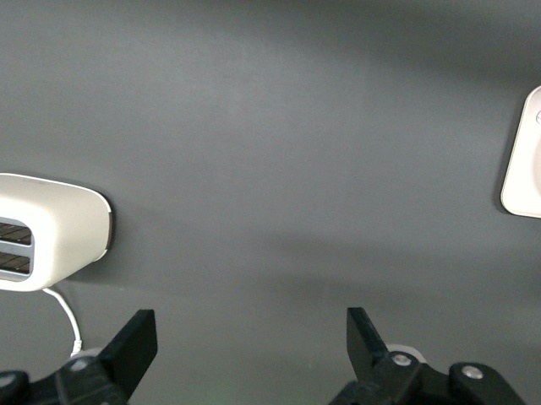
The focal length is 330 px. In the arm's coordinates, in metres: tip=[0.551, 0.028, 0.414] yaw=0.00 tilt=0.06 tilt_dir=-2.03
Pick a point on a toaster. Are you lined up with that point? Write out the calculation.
Toaster: at (51, 232)
Where the gripper would land: (274, 207)
Offset right in the image ≈ -0.292 m
Offset up in the image ≈ -0.006 m
Image right, in the arm's axes = (cos(yaw), sin(yaw)) = (cos(0.00), sin(0.00)) = (1.000, 0.000)
Image up, in the arm's axes = (-sin(yaw), cos(yaw)) = (0.000, 1.000)
Move = offset right * image right + offset up * image up = -0.292 * (1.000, 0.000) + (-0.006) * (0.000, 1.000) = (-0.292, -0.006) m
New position = tip + move = (0.551, 0.028) + (-0.292, -0.006) = (0.259, 0.022) m
Distance to move = sqrt((-0.292)^2 + (-0.006)^2) = 0.292 m
Lined up (within 0.02 m)? 0.292 >= 0.02, so no
